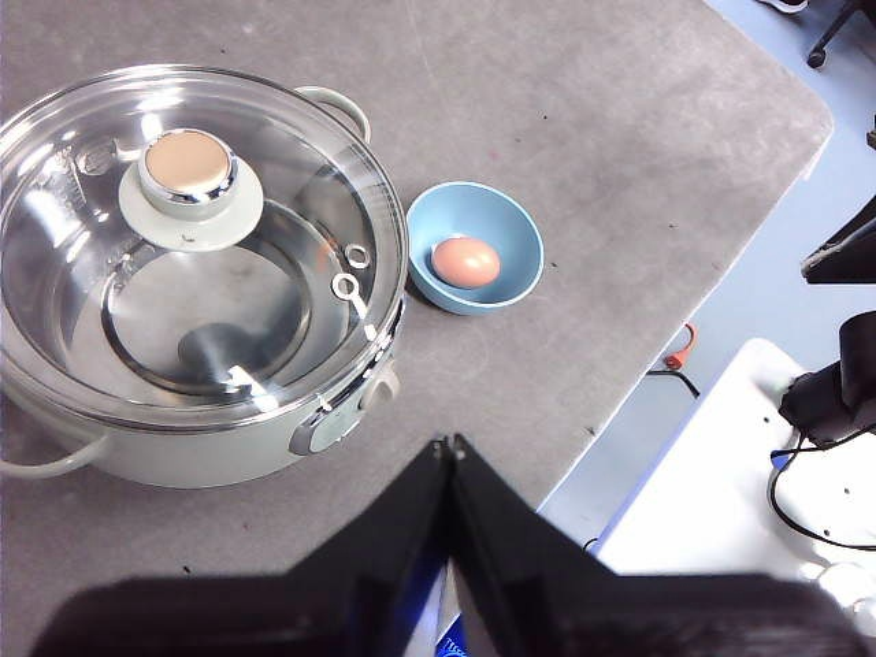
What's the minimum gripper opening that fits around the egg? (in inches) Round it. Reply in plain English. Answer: It's about 2 in across.
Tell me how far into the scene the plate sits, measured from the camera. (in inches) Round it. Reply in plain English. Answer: 21 in, roughly.
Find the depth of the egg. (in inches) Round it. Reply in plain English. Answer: Its depth is about 20 in.
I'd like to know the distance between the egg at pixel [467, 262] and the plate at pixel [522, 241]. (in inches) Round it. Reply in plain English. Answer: 2 in or so.
